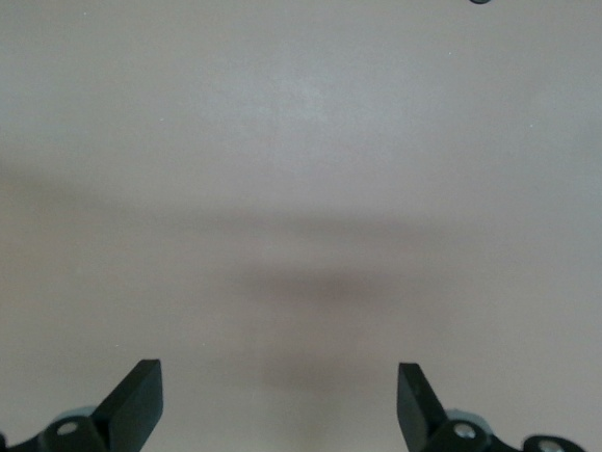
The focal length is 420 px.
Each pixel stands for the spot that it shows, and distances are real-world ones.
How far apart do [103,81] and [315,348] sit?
47.0cm

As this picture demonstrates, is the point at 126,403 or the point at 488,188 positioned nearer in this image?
the point at 126,403

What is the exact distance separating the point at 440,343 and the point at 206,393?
0.36 m

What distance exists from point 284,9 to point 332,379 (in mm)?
521

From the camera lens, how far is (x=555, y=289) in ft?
1.92

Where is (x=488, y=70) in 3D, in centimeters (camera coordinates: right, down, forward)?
(24.5, -20.4, 53.3)

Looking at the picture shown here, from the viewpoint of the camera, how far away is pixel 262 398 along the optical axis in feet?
2.06

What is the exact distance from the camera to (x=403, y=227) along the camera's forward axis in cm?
57.5

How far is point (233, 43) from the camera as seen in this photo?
53.6cm

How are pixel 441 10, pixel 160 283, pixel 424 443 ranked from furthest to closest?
pixel 160 283
pixel 441 10
pixel 424 443

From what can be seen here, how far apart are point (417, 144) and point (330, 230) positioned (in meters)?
0.17

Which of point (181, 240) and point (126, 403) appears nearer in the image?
point (126, 403)

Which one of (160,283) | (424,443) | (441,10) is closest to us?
(424,443)

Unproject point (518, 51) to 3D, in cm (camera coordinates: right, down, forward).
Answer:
(28.3, -22.8, 53.0)

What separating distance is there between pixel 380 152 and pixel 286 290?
0.24m

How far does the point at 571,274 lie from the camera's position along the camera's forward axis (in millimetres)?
580

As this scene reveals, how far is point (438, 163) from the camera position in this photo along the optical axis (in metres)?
0.56

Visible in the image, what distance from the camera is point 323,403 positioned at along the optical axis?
629 millimetres

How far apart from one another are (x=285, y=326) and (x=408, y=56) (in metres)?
0.41

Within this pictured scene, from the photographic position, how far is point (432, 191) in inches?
22.18

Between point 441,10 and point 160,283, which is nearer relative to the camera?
point 441,10

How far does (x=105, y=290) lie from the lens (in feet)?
1.99

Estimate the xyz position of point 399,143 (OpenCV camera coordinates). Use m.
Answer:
(0.133, -0.111, 0.552)
